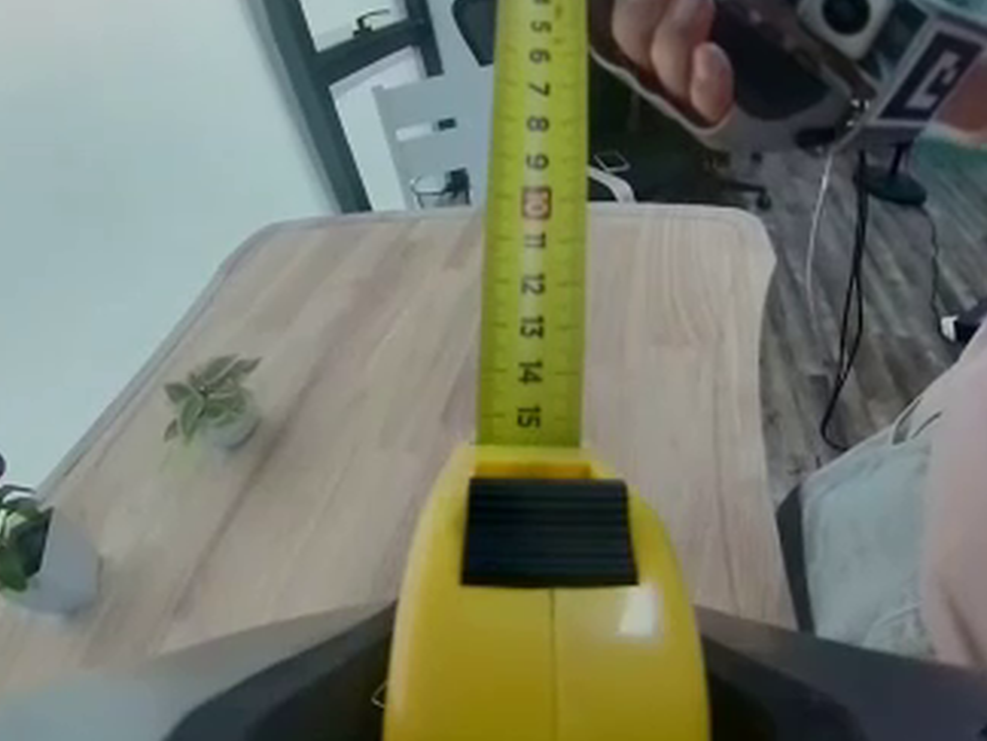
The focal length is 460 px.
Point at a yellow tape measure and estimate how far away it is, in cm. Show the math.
Location: (531, 291)
Edge pixels: (489, 169), (587, 172)
Span in the image = sqrt((587 - 489)**2 + (172 - 169)**2) = 98 px
Real span ~ 2.7 cm
Distance from the camera = focal length * real span / span in the image = 460 * 2.7 / 98 = 12.7 cm
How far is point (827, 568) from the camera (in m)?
0.212
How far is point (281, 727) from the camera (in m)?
0.061
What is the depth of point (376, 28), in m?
1.397
